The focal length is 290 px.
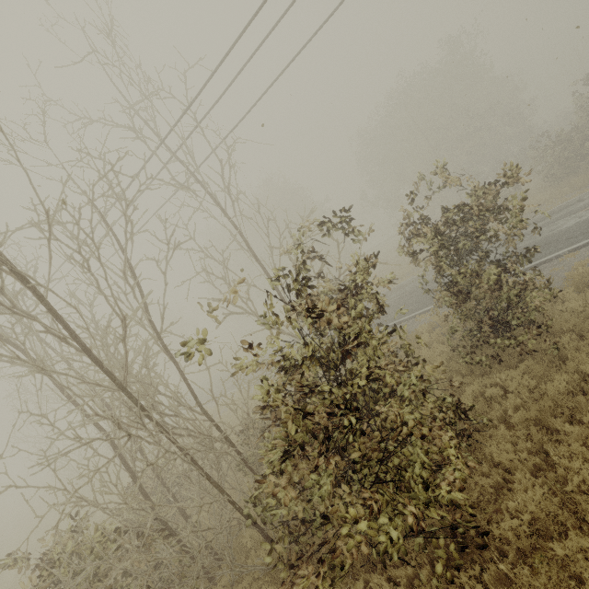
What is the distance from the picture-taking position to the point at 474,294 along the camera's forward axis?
684 cm

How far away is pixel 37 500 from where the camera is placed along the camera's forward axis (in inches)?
1064

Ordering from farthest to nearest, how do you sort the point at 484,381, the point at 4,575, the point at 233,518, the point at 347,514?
1. the point at 4,575
2. the point at 484,381
3. the point at 233,518
4. the point at 347,514

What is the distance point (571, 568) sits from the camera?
12.5ft

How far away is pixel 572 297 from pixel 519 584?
7.76 metres

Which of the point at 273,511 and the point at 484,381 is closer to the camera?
the point at 273,511

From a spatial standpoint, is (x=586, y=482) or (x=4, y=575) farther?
(x=4, y=575)

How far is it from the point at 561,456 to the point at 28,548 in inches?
989

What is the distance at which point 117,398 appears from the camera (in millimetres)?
5785

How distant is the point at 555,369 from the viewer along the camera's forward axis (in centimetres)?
668

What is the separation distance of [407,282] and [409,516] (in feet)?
61.8

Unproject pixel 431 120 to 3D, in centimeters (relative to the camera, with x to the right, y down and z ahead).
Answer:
(1273, -1624, 2742)

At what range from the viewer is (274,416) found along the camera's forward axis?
16.1ft

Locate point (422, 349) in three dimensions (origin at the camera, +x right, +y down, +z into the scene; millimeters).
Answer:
(4622, 1971, 10602)

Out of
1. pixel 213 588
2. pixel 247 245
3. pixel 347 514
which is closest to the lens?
pixel 347 514

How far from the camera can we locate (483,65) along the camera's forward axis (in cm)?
2703

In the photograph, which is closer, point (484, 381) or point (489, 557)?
point (489, 557)

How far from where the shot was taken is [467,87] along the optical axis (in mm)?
29297
